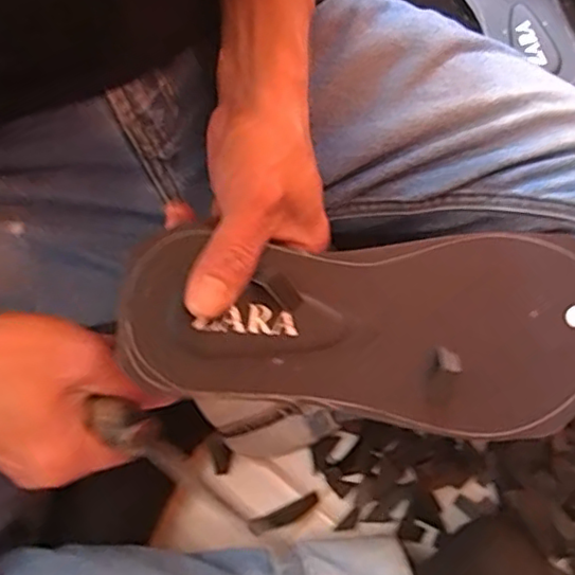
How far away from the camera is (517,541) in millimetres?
376

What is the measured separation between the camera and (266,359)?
30.4 cm

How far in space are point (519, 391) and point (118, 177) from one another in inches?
10.26

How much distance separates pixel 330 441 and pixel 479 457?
0.106 metres

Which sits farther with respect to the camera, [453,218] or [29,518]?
[29,518]

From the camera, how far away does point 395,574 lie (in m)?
0.399

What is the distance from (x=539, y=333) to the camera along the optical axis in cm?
31.8

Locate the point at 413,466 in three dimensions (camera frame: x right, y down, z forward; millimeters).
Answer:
(92, 124, 449)

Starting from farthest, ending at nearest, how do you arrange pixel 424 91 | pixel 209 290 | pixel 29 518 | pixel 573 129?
pixel 29 518 > pixel 424 91 > pixel 573 129 > pixel 209 290

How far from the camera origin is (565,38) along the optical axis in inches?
18.35

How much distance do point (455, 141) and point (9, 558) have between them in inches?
13.47

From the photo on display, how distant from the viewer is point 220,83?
0.332 meters

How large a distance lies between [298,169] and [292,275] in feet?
0.167

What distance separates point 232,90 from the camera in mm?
322

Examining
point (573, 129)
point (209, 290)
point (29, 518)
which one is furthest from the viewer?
point (29, 518)

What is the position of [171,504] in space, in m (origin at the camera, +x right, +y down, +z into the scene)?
(-0.074, 0.146, 0.481)

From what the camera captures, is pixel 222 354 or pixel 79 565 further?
pixel 79 565

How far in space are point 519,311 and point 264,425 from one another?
7.64 inches

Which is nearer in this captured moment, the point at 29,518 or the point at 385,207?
the point at 385,207

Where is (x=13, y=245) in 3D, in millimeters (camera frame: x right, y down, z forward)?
(-153, -28, 400)

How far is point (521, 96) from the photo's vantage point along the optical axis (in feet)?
1.168

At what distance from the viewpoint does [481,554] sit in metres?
0.379

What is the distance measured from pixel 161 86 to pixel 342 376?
0.195 m
